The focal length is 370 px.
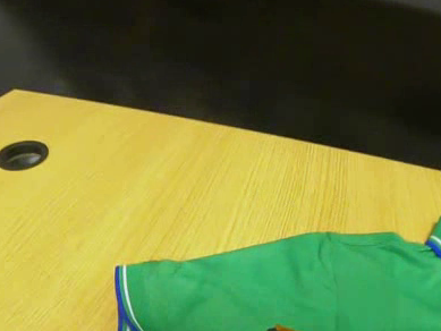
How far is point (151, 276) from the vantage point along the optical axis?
0.227 metres

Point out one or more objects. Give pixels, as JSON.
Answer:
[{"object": "green shirt", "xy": [372, 314]}]

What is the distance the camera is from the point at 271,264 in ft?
0.824

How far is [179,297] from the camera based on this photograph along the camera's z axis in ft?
0.717

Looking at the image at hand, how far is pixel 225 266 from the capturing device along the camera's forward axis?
9.63 inches

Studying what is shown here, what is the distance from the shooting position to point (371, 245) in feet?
0.893
